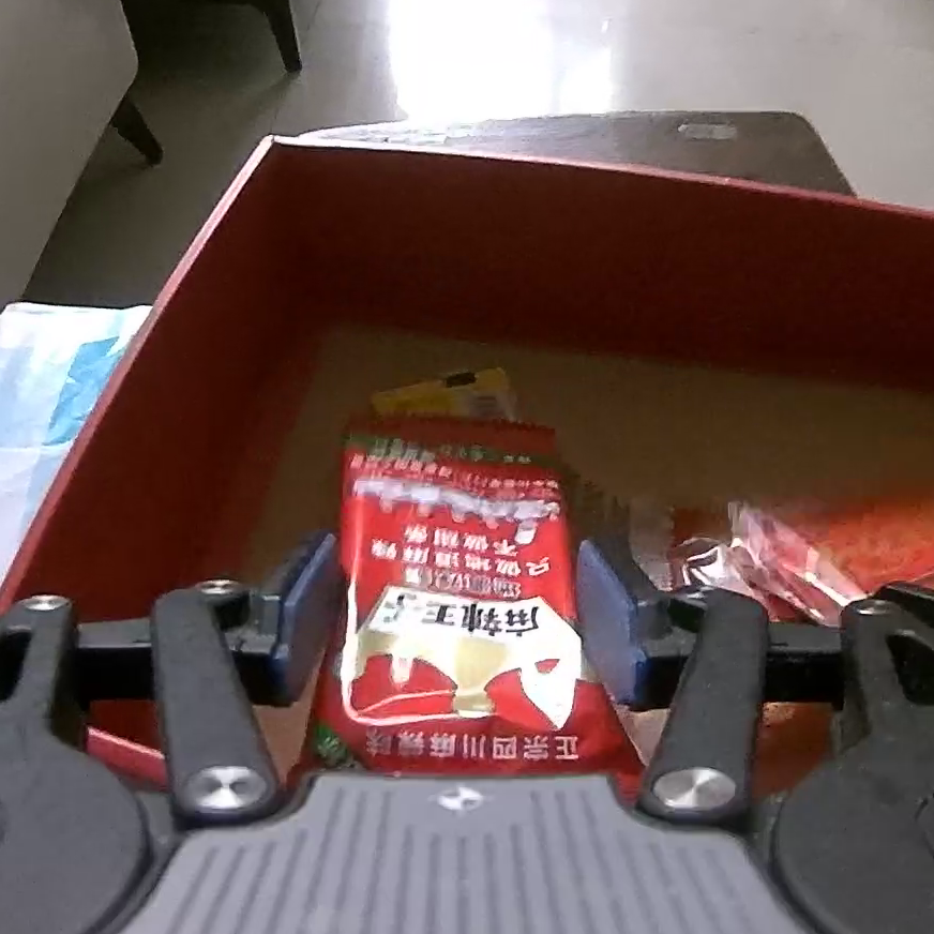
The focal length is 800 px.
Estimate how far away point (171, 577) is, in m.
0.19
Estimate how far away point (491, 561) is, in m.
0.15
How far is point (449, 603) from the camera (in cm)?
14.2
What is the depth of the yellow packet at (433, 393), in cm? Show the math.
Physical span: about 4.4 cm
Edges: (375, 393), (514, 394)
Apparent span = sqrt((514 - 375)^2 + (394 - 393)^2) = 139 px
Distance from the camera = focal length * physical span / apparent span = 800 * 4.4 / 139 = 25.3 cm
